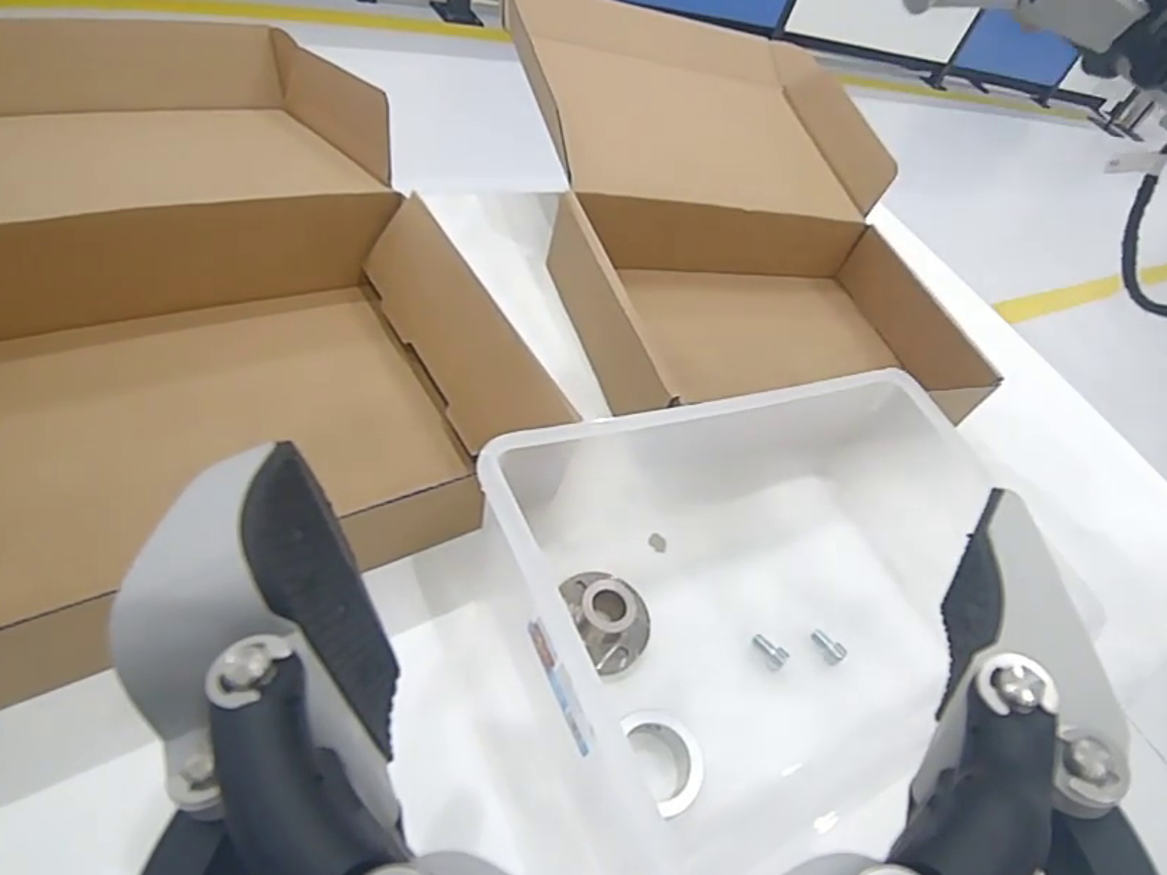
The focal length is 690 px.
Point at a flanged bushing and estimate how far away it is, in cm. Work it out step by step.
Position in the image: (608, 617)
Endpoints: (591, 572), (632, 664)
Apparent span = √((632 - 591)² + (664 - 572)²) = 101 px
True span ≈ 5.4 cm
Distance from the camera = focal length × true span / apparent span = 690 × 5.4 / 101 = 36.9 cm
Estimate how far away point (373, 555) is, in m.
0.347
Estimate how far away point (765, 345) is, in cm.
58.8
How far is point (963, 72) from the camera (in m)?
3.264
